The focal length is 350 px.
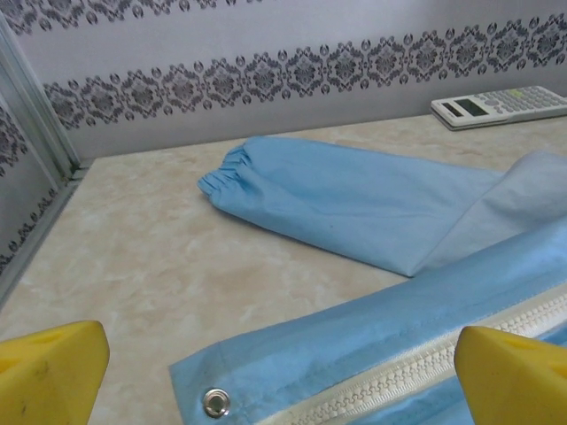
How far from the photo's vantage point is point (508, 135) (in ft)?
1.475

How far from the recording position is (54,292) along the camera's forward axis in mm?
325

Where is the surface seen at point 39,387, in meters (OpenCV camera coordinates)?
(-0.049, 0.035, 0.071)

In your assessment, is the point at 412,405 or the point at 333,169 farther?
the point at 333,169

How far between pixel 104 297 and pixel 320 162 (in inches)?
10.17

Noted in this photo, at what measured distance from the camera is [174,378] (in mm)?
144

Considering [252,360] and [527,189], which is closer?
[252,360]

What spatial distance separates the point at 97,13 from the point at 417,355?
1.701 feet

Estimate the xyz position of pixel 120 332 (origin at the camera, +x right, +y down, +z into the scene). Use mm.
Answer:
(-129, 96, 284)

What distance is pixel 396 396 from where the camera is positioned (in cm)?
12.9

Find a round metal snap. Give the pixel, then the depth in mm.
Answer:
(216, 403), 132 mm

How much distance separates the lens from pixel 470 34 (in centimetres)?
49.0

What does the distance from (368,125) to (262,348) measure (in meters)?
0.435

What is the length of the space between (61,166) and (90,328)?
54.2cm

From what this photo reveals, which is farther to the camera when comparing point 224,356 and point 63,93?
point 63,93

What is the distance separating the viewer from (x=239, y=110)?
20.95 inches

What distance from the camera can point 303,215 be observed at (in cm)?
33.2

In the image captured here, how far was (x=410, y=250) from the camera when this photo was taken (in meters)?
0.304
